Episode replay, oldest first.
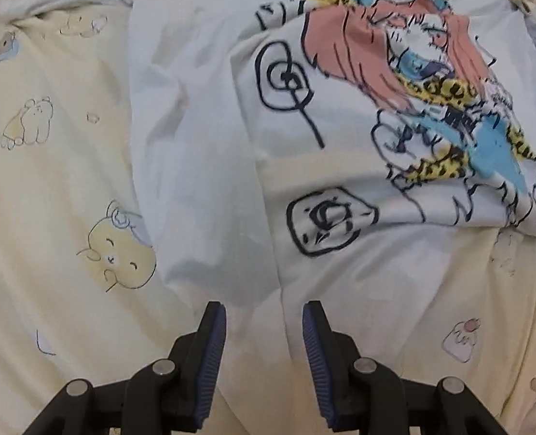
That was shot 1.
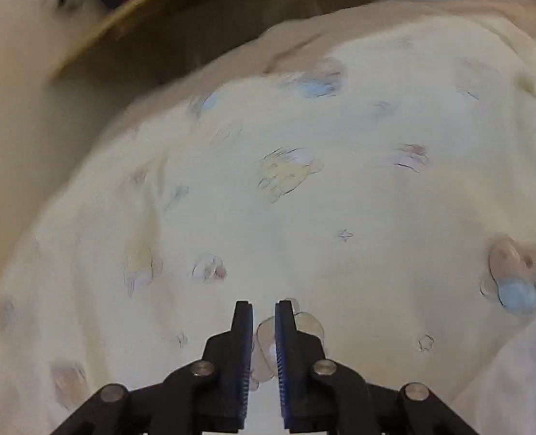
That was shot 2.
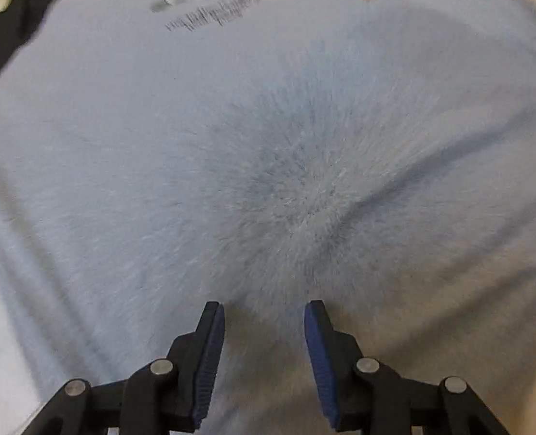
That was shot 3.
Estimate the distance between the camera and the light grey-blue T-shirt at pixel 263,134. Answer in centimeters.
Approximately 15.3 centimetres.
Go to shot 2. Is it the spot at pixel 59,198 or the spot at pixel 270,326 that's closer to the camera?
Should be the spot at pixel 270,326.
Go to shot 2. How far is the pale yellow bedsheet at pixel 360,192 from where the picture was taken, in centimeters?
19.9 centimetres or so.
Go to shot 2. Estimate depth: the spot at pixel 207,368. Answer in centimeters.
7.7 centimetres from the camera.
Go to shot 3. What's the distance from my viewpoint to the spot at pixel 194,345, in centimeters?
8.7 centimetres, roughly.
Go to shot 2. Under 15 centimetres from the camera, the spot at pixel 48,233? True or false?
False.
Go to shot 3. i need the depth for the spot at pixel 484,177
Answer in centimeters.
It's 13.7 centimetres away.
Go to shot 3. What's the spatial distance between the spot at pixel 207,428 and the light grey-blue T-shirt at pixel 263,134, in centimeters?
Around 15.2 centimetres.
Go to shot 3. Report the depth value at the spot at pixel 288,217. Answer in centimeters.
Maybe 13.8 centimetres.
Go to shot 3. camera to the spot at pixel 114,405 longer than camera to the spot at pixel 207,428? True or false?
False.
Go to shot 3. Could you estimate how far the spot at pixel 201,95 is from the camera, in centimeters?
I'd say 16.7 centimetres.
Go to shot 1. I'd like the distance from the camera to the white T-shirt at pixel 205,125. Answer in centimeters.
I'd say 17.1 centimetres.
